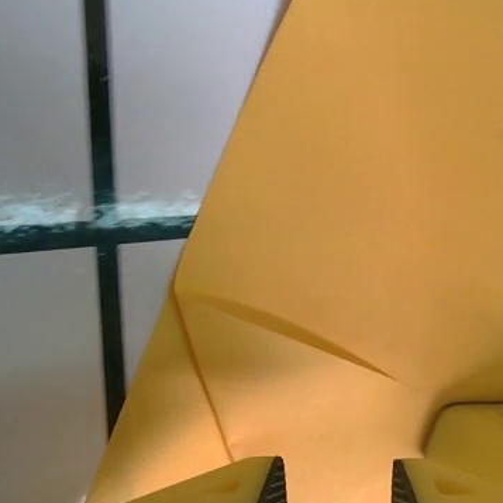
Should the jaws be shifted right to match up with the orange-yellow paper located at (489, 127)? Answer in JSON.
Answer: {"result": true}
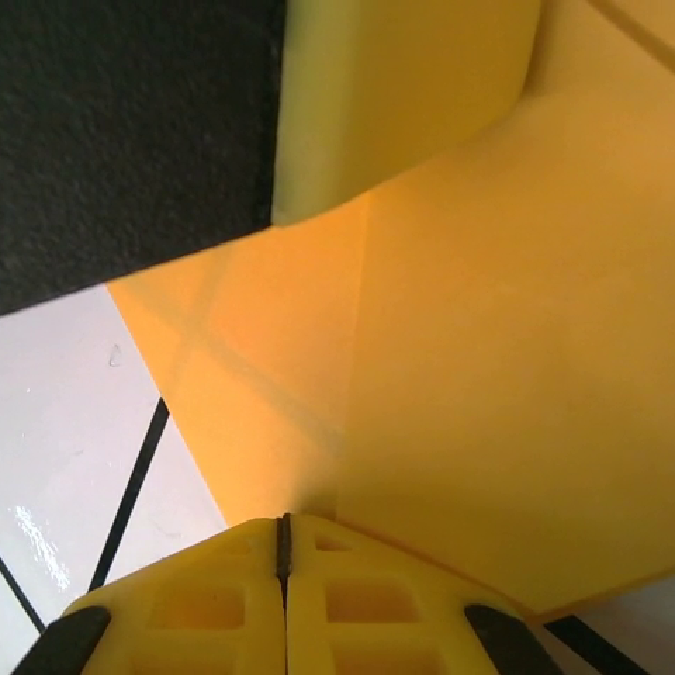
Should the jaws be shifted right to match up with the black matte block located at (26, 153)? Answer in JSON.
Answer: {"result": false}
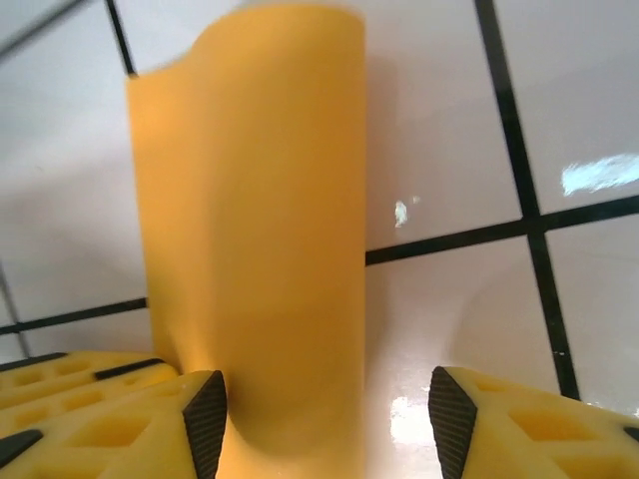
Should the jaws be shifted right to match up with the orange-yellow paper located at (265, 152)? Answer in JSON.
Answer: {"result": false}
